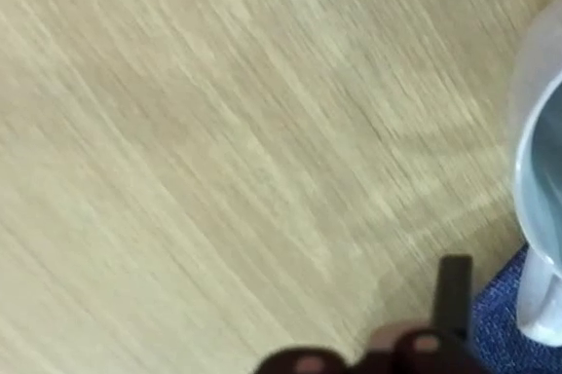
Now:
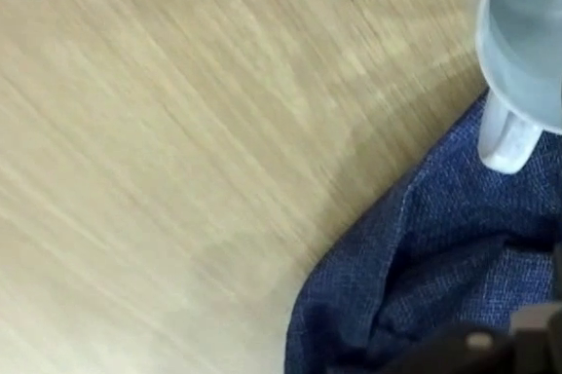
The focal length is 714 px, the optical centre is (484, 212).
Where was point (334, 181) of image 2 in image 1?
[359, 338]
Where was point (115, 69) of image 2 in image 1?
[121, 216]
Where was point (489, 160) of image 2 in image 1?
[530, 329]
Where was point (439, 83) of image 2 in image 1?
[478, 228]
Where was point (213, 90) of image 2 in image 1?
[226, 237]
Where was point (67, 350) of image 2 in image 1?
out of view
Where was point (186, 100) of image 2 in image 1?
[196, 249]
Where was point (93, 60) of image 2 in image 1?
[98, 207]
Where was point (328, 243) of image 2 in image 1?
out of view
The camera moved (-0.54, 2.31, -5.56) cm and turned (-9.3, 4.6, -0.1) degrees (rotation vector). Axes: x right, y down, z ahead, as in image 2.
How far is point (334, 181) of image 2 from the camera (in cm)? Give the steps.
Match in image 1: (359, 338)
Lens distortion: small
Without the rotation = (359, 338) rotated by (9.3, -4.6, 0.1) degrees = (301, 222)
Parallax in y = 222 - 181 = 41 px
Pixels from centre = 222 - 212 = 10 px
Depth = (focal length · move down - pixels from centre · move ahead) / parallax = (714 · 2.31 - 10 · (-5.56)) / 41 = (1649.34 - (-55.6)) / 41 = 1704.94 / 41 = 41.6 cm
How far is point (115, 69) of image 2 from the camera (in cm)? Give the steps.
Match in image 1: (121, 216)
Lens distortion: small
Without the rotation = (121, 216) rotated by (9.3, -4.6, 0.1) degrees = (40, 96)
Parallax in x = 40 - 115 = -75 px
Pixels from centre = 40 - 484 = -444 px
Depth = (focal length · move right - pixels from centre · move ahead) / parallax = (714 · (-0.54) - (-444) · (-5.56)) / (-75) = (-385.56 - 2468.64) / (-75) = -2854.2 / (-75) = 38.1 cm
